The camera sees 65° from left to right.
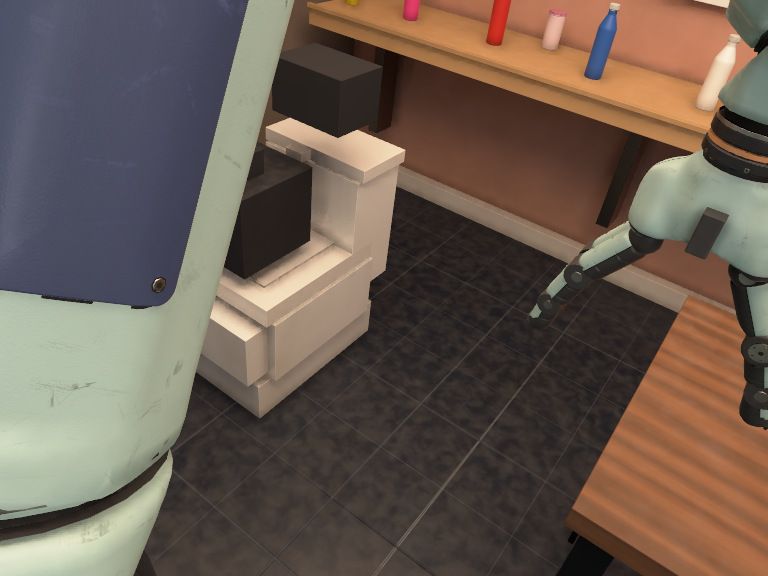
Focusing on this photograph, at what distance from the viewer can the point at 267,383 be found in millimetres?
1764

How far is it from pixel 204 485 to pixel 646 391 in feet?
3.899

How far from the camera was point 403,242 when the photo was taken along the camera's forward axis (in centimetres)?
264.9

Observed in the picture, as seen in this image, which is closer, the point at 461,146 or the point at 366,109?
the point at 366,109

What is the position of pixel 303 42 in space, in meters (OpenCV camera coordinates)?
(-0.346, -1.056, 2.576)

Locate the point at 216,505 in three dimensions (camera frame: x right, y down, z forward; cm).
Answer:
(-44.3, 57.5, 158.5)

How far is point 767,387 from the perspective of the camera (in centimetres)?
45.2

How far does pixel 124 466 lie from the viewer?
0.160 metres

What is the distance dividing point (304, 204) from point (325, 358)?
58.0cm

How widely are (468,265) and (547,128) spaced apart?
2.135 feet

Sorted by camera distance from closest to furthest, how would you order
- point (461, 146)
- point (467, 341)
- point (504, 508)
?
point (504, 508)
point (467, 341)
point (461, 146)

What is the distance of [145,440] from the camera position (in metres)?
0.165

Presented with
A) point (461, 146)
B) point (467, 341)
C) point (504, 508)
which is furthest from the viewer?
point (461, 146)

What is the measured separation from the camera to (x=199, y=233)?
158mm

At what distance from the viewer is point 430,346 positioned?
214.6cm

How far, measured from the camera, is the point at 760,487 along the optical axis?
82.8 centimetres

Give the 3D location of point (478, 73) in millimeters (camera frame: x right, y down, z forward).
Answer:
(327, -741, 2070)

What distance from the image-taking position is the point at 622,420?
898mm

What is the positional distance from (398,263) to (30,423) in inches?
94.06

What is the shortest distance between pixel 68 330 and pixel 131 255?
2.2 centimetres

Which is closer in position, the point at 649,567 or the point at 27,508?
the point at 27,508

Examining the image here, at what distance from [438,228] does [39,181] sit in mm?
2676

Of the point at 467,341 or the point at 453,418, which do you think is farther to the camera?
the point at 467,341
